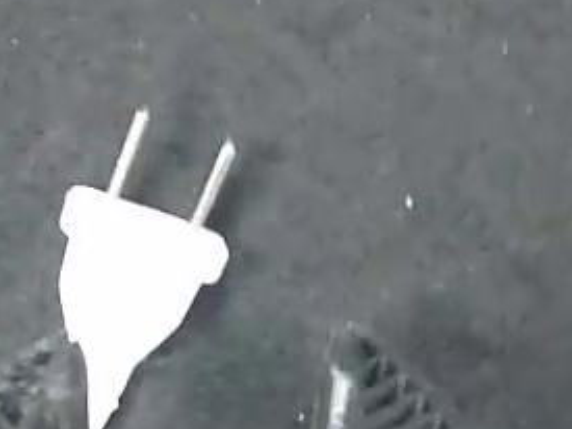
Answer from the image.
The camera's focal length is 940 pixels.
Q1. Not the pixel distance, the real one: how far is the plug at (132, 278) from the spot at (306, 244) in millimetres?
A1. 28

Q2. How far is the plug at (132, 278) from me, looking through this camera in millimetres?
A2. 140

Q3. Estimate, in the real 3D scene, the distance from the spot at (360, 246) to the spot at (17, 78). Report lengths in millimetres.
A3. 58

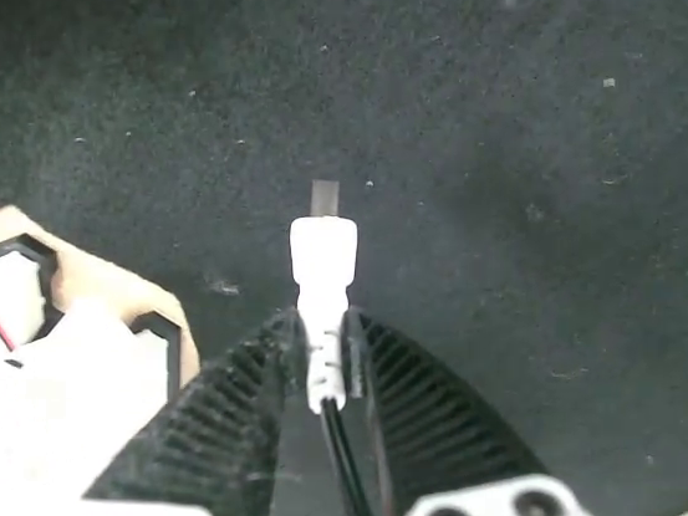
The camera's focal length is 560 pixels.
Q4. Not the pixel distance, the real one: how far is the spot at (85, 423) from the white plug at (322, 260) in millimetres?
A4. 150

Q5. How far is the spot at (487, 308) from me, looking through this camera in millimetres?
A5. 216

Q6. Estimate, in the real 3D scene, the distance from the spot at (325, 205) to the spot at (317, 105). Report lengths in millimetres.
A6. 58

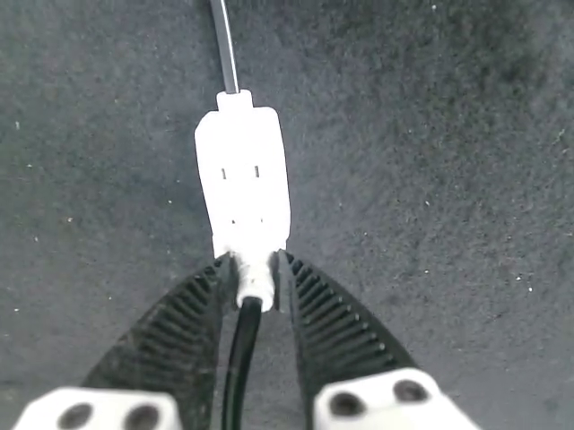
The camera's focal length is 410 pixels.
Q7. Not the pixel distance, the real one: how far is the white two-prong plug at (256, 285) from the white outlet socket at (243, 184) in millimetres?
A7. 37

Q8. How far is the spot at (352, 145) from me, looking through this camera in millimetres?
A8. 157

Q9. Estimate, in the real 3D scene, the distance from the spot at (460, 322) to the spot at (123, 274). Report lengths in millimetres.
A9. 164

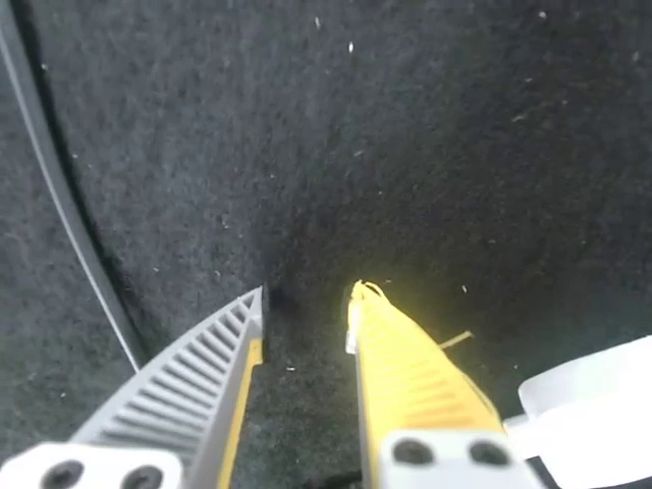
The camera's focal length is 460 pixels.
Q10. Not the pixel distance, the real one: how far is the spot at (173, 316) from the spot at (582, 276) in millimetres?
A10. 111

Q11. How far is the spot at (409, 195) from me, looking through this camera in millimetres?
A11. 118

Q12. Estimate, in the real 3D scene, the distance from the spot at (124, 75) to the spot at (409, 195). Report lengths in millimetres.
A12. 73

